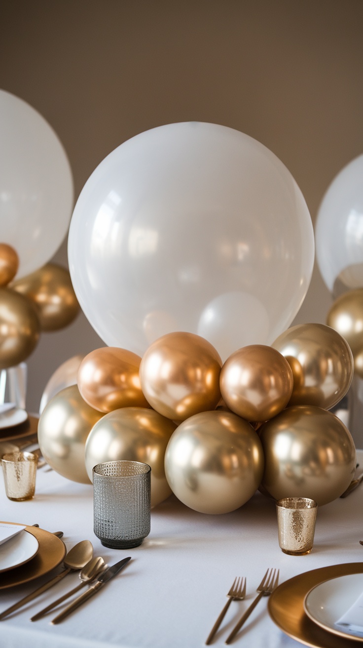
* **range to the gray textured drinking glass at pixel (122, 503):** 1275 mm
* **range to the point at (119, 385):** 1477 mm
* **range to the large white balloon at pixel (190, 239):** 1522 mm
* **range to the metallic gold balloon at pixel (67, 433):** 1493 mm
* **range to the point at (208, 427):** 1338 mm
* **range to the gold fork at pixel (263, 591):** 1137 mm
